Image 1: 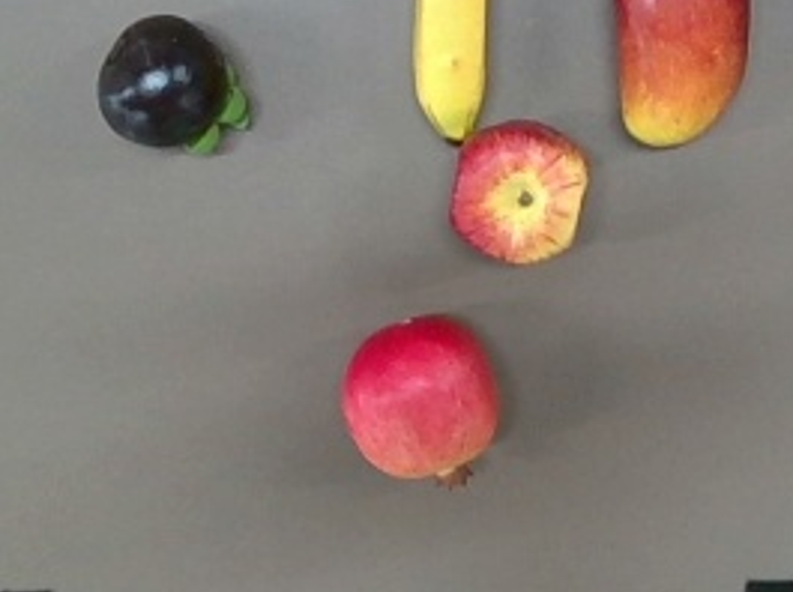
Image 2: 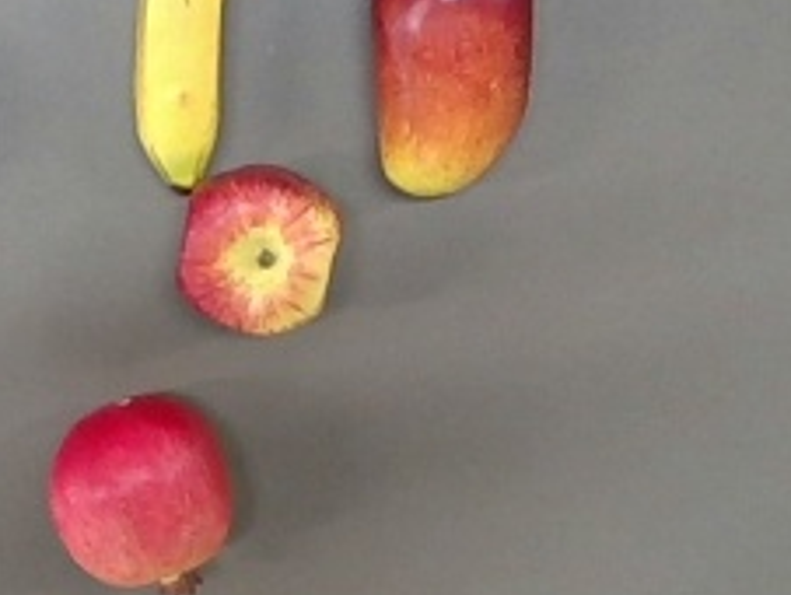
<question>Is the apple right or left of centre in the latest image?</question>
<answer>left</answer>
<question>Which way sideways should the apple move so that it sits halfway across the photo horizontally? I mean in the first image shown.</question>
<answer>left</answer>
